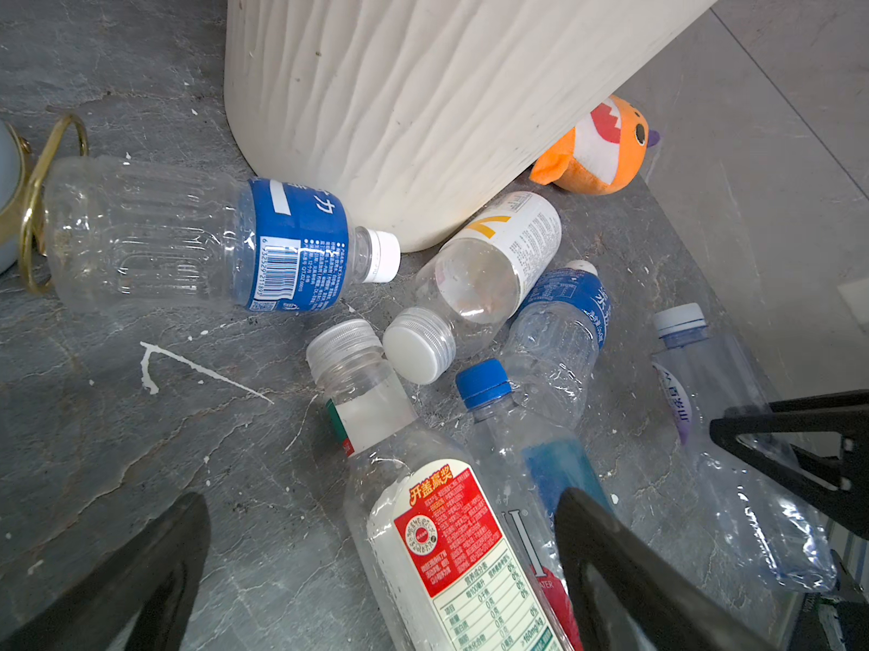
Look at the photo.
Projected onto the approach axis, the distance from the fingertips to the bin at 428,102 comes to 12.8 cm.
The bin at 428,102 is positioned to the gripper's right.
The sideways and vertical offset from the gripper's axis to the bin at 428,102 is 2.2 cm right and 9.2 cm up.
